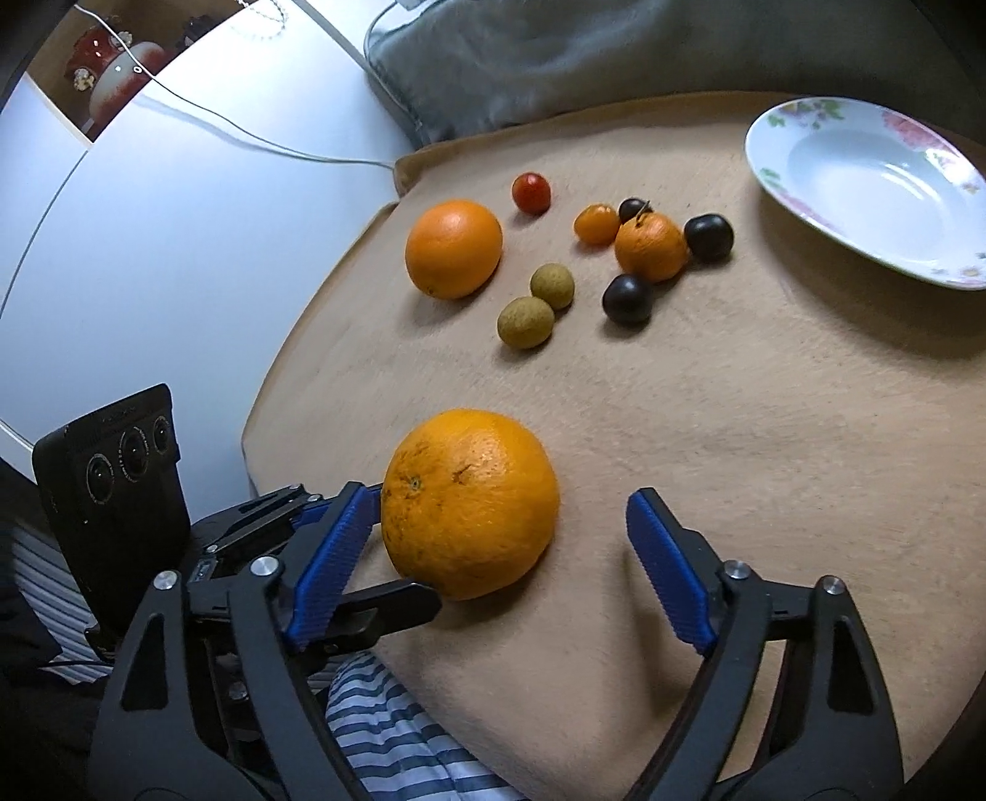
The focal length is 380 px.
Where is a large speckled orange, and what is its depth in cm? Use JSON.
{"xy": [470, 503], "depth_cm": 11.4}
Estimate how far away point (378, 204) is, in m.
0.437
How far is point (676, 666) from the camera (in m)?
0.090
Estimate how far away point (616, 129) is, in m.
0.263
